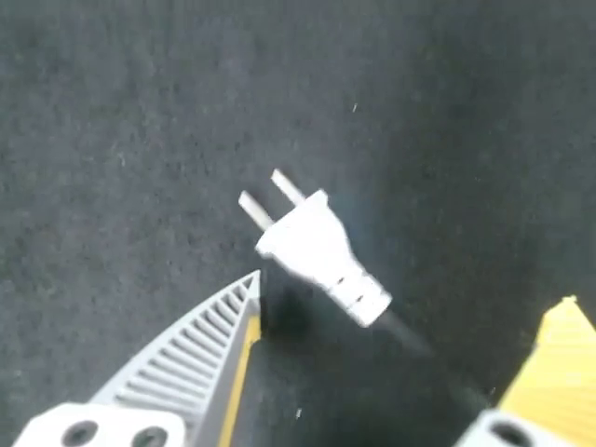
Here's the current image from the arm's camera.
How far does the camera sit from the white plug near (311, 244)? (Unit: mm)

Its depth is about 137 mm.

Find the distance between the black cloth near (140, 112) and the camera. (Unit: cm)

Somewhere near 13.7 cm.

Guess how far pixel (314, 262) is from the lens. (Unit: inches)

Looks like 5.4 in.

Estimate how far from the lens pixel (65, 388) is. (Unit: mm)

About 130 mm from the camera.

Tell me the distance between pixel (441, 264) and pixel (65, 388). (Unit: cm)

Best guess: 12.4 cm.

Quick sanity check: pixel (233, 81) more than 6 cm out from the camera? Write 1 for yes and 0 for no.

1

